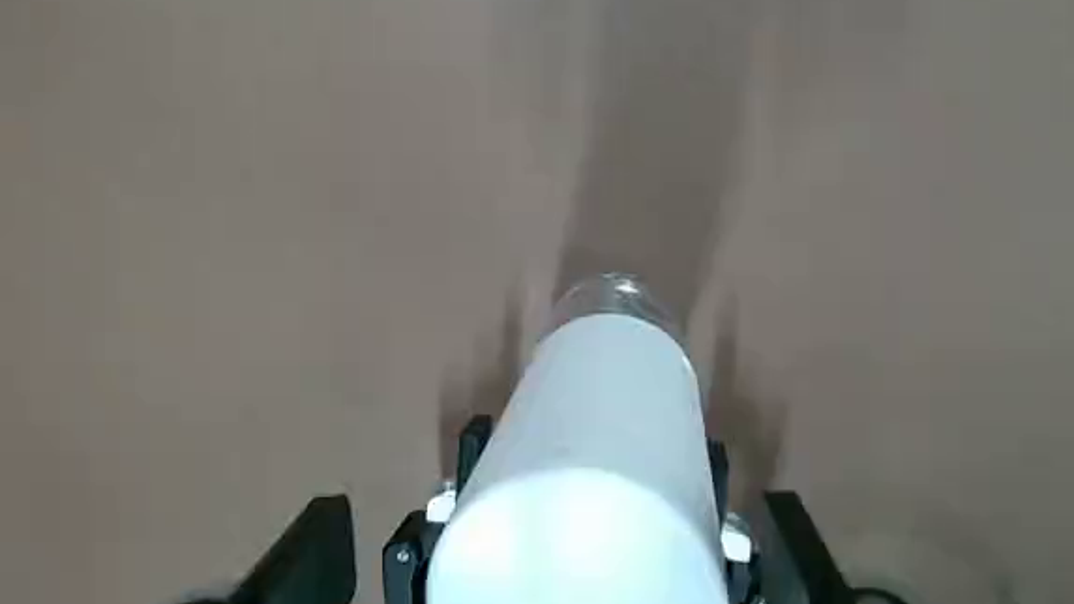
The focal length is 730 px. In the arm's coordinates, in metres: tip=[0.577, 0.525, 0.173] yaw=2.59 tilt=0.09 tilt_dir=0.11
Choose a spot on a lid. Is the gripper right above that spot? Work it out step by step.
Lid: at (581, 541)
Spot straight below the gripper: (562, 499)
Offset right in the image ≈ 0.007 m
Offset up in the image ≈ 0.004 m
Image right, in the arm's axes = (cos(yaw), sin(yaw)) = (cos(2.59), sin(2.59)) = (-0.852, 0.524)
Image up, in the arm's axes = (-sin(yaw), cos(yaw)) = (-0.524, -0.852)
Move = offset right * image right + offset up * image up = 0.007 * (-0.852, 0.524) + 0.004 * (-0.524, -0.852) = (-0.008, 0.000) m
Goal = tip + move = (0.577, 0.525) + (-0.008, 0.000) = (0.569, 0.525) m
Length of the move = sqrt((-0.008)^2 + 0.000^2) = 0.008 m
Lined up (within 0.02 m)? 0.008 < 0.02, so yes
